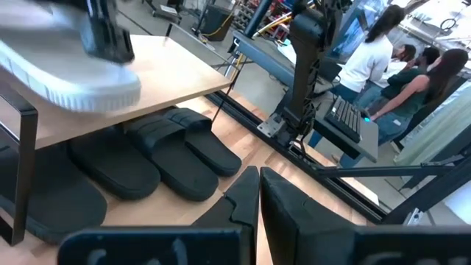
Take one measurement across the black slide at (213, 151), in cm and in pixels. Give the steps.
True size ≈ 19.2 cm
Edges: (180, 108), (231, 175)
Apparent size = √((231 - 180)² + (175 - 108)²) = 84 px
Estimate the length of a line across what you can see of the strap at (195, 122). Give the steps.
True size ≈ 9.9 cm
Edges: (170, 110), (210, 129)
Apparent size = √((210 - 170)² + (129 - 110)²) = 44 px
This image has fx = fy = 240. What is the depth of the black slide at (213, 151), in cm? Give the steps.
Depth = focal length × true size / apparent size = 240 × 19.2 / 84 = 54.9 cm
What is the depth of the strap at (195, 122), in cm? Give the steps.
Depth = focal length × true size / apparent size = 240 × 9.9 / 44 = 54.0 cm
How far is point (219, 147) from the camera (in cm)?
53.2
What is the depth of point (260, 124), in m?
0.727
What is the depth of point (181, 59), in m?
0.505
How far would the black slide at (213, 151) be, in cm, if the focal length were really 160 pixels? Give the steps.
Depth = focal length × true size / apparent size = 160 × 19.2 / 84 = 36.6 cm
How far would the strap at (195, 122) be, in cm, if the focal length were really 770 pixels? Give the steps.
Depth = focal length × true size / apparent size = 770 × 9.9 / 44 = 173.2 cm
